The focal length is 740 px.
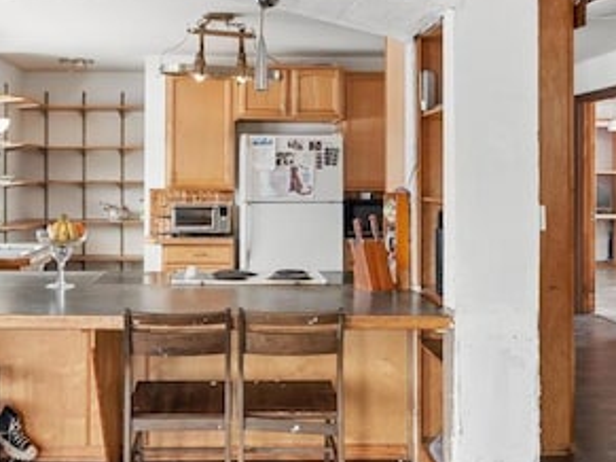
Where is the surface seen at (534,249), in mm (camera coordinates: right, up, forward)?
(836, -61, 2856)

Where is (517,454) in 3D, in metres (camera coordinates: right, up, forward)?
(0.77, -0.82, 2.88)

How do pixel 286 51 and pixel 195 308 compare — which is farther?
pixel 286 51

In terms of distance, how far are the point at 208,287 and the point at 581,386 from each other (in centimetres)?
269

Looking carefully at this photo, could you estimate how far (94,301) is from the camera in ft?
9.66

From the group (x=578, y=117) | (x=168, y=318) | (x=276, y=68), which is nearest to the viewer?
(x=168, y=318)

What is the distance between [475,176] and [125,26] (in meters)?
3.25

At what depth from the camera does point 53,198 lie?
717cm

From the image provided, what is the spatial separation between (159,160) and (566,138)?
348cm

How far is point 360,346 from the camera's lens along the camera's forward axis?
343 cm

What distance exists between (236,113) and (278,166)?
23.6 inches

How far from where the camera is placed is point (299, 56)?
20.2 ft

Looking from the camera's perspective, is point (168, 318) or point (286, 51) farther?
point (286, 51)

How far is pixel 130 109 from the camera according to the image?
701 cm

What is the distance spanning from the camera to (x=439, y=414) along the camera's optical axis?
11.3ft

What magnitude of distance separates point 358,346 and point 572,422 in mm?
1224

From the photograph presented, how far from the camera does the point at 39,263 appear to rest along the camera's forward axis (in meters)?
5.33

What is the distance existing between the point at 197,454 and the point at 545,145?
213 centimetres

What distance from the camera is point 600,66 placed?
681cm

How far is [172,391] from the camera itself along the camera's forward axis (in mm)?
3005

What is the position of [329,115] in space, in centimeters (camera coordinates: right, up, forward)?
(16, 94, 601)

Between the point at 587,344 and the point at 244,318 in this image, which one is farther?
the point at 587,344

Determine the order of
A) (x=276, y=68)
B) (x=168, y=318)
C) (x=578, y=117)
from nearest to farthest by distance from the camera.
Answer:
(x=168, y=318)
(x=276, y=68)
(x=578, y=117)
